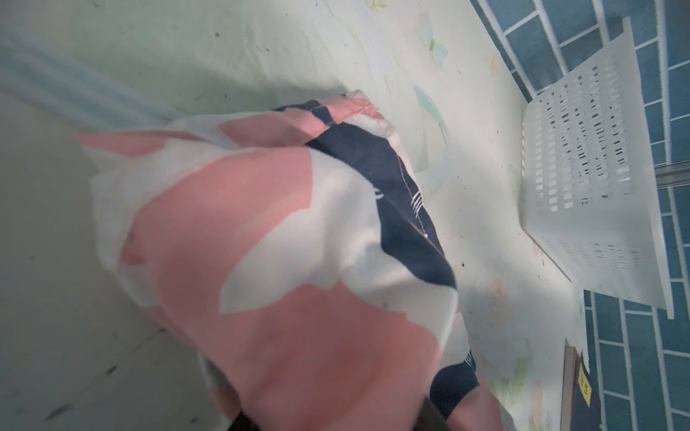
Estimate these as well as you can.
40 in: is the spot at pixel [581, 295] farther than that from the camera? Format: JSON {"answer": false}
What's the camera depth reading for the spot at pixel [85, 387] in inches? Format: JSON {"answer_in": 3}
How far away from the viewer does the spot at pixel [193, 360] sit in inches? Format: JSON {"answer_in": 3}
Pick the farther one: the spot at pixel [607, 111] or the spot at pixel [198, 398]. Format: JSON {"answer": "spot at pixel [607, 111]"}
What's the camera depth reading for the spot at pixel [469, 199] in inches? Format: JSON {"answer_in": 9}
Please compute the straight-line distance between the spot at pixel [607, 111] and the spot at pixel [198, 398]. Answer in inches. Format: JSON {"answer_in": 17}
